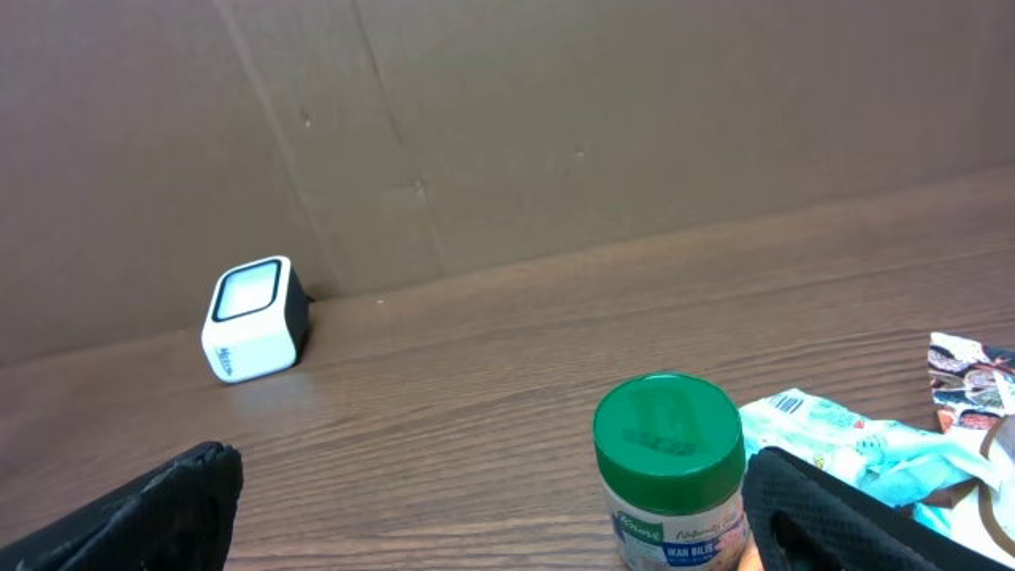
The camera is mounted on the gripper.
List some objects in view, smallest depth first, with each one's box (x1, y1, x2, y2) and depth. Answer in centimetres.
- jar with green lid: [593, 373, 749, 571], 21.7 cm
- light blue plastic packet: [741, 389, 1001, 508], 22.6 cm
- crumpled snack wrapper: [914, 333, 1015, 568], 26.3 cm
- white cube device: [201, 255, 309, 382], 52.4 cm

